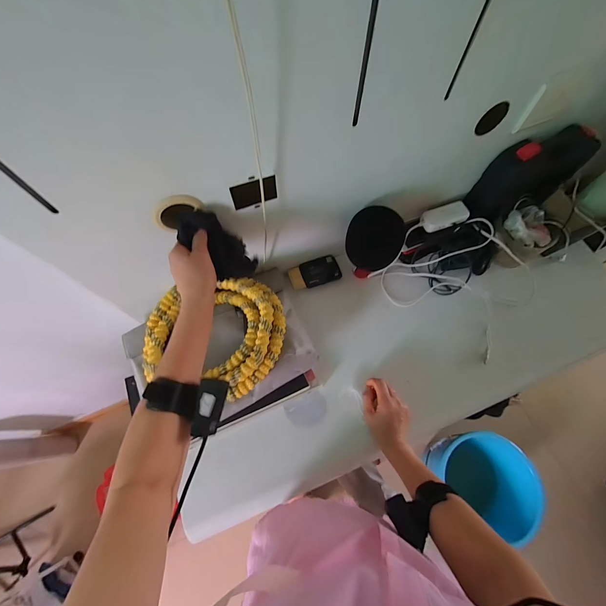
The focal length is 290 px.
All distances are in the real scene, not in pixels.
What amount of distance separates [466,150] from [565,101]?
16.8 centimetres

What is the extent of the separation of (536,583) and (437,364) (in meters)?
0.498

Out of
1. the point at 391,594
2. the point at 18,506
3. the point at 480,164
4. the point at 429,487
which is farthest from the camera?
the point at 18,506

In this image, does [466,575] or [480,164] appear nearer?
[466,575]

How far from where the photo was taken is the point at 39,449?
1188 mm

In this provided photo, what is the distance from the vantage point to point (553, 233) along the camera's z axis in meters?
0.653

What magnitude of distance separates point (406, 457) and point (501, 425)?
5.082ft

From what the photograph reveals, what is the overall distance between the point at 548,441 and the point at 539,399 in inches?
9.17

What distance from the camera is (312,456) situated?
1.882 feet

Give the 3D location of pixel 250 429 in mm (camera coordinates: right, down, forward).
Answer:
(-106, 255, 582)

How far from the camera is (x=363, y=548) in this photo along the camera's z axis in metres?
0.352

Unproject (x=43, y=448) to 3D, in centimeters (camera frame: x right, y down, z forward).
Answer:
(-107.2, 59.9, 120.0)

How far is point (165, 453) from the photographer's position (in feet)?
1.087

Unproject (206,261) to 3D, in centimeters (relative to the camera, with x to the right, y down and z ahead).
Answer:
(-13.5, -5.7, 40.8)

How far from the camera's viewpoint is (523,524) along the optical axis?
3.260 feet

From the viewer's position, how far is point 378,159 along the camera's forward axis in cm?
84.1

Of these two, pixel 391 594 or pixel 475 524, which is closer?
pixel 391 594

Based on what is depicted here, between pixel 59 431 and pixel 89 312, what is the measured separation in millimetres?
524

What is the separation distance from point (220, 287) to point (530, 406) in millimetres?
1829

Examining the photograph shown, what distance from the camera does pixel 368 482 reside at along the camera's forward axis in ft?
2.875

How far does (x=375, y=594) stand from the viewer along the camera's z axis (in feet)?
0.620

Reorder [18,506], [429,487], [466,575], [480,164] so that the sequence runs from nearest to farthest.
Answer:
[466,575] < [429,487] < [480,164] < [18,506]

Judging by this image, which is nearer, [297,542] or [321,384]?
[297,542]
